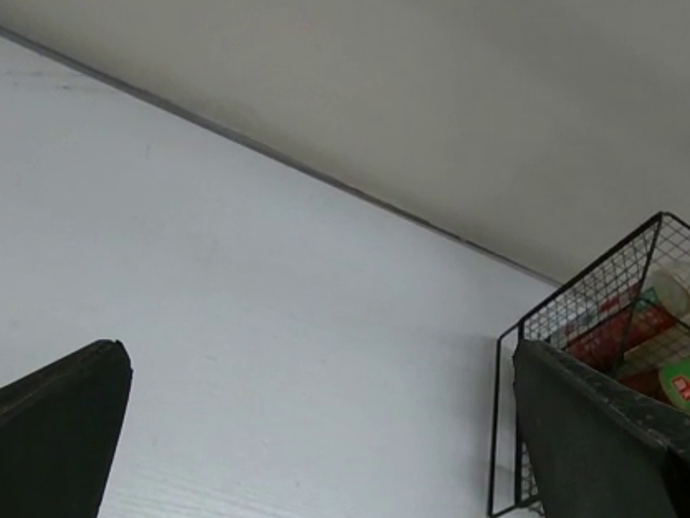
depth to the spot at (455, 475)	0.584 meters
depth to the basket at (498, 441)	0.638 meters
depth to the spot at (215, 393)	0.510 meters
depth to the spot at (427, 401)	0.621 meters
depth to the spot at (119, 497)	0.426 meters
depth to the spot at (358, 302)	0.652 meters
